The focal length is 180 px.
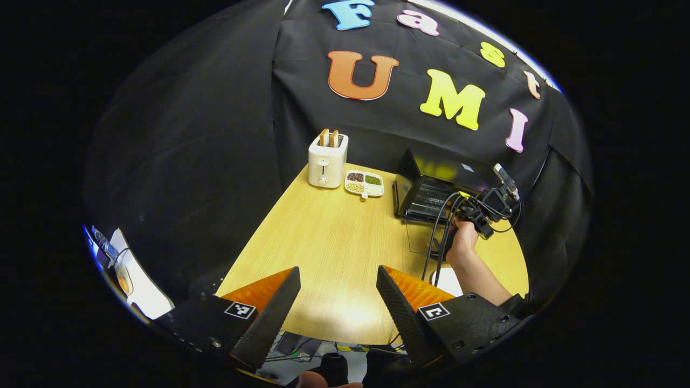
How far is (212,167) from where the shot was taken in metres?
0.535

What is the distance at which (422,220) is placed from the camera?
52.9cm

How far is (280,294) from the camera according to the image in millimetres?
95

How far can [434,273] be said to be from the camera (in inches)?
15.30

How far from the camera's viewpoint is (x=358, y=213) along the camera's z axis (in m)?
0.549

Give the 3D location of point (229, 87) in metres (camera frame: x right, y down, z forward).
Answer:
(-0.428, -0.470, 0.405)

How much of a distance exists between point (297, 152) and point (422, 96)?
698 millimetres

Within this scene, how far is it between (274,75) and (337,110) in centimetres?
36.6

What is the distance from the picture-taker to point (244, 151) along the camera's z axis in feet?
2.096

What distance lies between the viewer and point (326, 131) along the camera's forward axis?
600 millimetres

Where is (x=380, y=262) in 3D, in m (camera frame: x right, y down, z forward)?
(0.095, 0.191, 0.414)

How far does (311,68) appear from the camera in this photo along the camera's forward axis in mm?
545

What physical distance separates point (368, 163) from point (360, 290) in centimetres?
67.4

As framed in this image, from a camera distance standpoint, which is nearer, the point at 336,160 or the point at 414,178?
the point at 414,178

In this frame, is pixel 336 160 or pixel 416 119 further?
pixel 416 119

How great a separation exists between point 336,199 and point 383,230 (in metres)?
0.197

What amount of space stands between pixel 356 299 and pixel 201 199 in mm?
702

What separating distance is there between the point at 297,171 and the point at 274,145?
0.693 ft

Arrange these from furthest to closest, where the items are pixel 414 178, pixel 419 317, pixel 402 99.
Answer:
pixel 402 99 → pixel 414 178 → pixel 419 317

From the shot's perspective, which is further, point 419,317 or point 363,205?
point 363,205

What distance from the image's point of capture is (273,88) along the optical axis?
582 millimetres

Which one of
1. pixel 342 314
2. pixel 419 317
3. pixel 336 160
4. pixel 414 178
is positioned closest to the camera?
pixel 419 317

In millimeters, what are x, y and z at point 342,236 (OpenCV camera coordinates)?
(-5, 122, 461)
